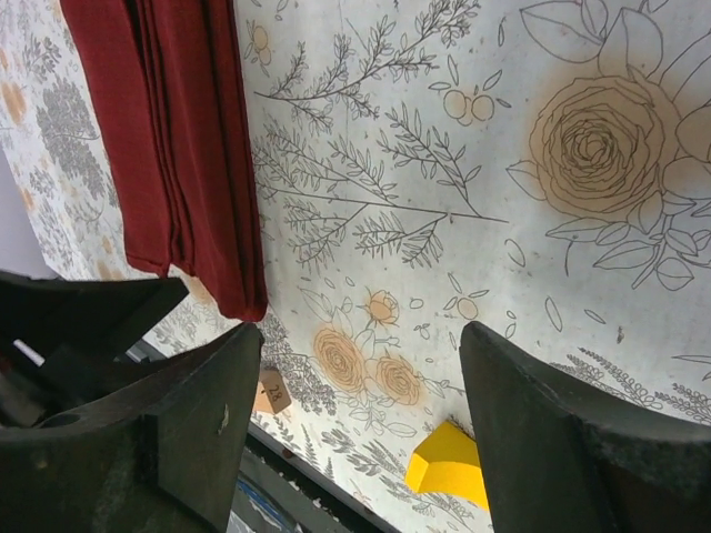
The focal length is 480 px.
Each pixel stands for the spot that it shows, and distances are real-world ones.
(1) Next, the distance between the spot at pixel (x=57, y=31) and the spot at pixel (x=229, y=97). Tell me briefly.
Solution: Just about 23.9 cm.
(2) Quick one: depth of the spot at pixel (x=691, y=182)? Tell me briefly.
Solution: Estimated at 12.3 cm.
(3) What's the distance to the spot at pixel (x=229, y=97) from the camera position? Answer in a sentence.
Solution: I'd say 23.4 cm.
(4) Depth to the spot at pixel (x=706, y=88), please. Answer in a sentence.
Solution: The depth is 11.4 cm.
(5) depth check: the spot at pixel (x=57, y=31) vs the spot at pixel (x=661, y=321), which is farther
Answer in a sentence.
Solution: The spot at pixel (x=57, y=31), it's more distant.
